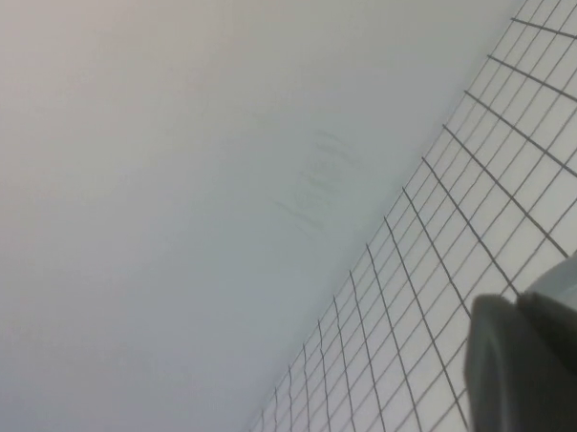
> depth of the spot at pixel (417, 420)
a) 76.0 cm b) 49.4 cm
b
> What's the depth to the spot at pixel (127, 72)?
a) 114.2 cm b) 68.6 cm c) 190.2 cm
b
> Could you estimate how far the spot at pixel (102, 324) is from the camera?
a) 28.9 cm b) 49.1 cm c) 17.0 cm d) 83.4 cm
d
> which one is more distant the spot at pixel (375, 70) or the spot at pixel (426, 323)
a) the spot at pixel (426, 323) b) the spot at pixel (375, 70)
b
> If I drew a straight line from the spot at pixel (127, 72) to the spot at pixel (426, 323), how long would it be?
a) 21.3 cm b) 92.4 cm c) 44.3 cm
c
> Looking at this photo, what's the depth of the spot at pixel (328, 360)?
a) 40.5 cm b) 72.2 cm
b
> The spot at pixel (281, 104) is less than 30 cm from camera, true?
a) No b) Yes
a
